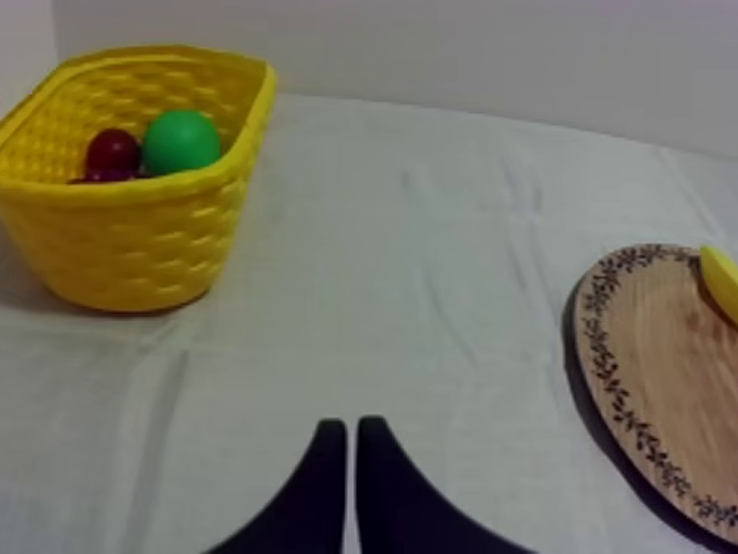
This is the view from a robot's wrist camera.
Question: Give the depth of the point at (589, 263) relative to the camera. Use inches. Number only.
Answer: 17.5

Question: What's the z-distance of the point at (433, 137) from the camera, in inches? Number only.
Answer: 22.7

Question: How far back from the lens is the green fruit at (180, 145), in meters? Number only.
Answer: 0.406

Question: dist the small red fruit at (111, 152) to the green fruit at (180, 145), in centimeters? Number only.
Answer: 6.6

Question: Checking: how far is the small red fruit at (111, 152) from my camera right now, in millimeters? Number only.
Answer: 418

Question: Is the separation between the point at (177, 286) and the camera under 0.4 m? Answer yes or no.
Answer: yes

